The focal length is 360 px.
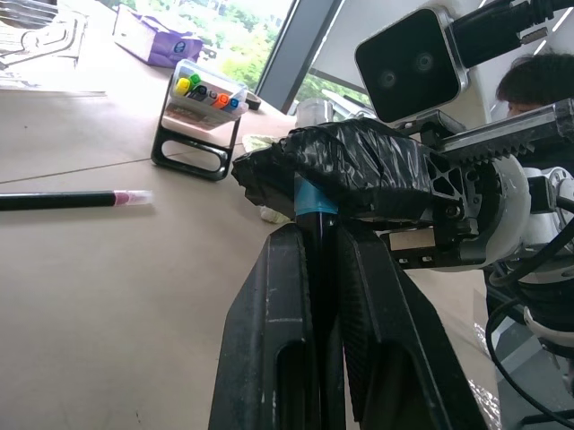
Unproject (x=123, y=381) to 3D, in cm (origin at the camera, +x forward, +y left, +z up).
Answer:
(16.6, 7.6, -7.7)

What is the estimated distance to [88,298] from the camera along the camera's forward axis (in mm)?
193

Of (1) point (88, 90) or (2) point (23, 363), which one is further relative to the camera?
(1) point (88, 90)

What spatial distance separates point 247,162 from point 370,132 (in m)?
0.04

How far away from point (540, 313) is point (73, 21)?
0.47 meters

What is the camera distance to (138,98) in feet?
1.47

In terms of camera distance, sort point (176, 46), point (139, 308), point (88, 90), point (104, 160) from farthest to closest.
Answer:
point (176, 46) → point (88, 90) → point (104, 160) → point (139, 308)

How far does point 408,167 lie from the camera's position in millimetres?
106

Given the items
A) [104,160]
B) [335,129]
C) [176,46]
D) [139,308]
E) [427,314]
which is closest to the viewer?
[427,314]

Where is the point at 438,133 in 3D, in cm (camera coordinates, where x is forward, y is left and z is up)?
(13.3, -5.7, 3.1)

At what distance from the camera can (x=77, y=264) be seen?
0.21 m

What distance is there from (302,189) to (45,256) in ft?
0.59

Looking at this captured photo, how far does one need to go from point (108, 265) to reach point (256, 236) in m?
0.13

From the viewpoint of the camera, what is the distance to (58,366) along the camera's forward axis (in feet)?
0.52

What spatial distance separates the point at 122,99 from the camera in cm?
42.3

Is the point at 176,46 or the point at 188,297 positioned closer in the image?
the point at 188,297

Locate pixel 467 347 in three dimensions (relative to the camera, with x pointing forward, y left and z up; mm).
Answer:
(346, -178, -128)

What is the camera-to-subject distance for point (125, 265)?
0.22 meters

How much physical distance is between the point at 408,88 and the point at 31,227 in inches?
8.84

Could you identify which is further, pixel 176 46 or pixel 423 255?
pixel 176 46

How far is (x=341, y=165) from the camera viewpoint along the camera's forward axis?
0.303 ft

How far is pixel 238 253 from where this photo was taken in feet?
0.95

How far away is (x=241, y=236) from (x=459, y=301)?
280mm
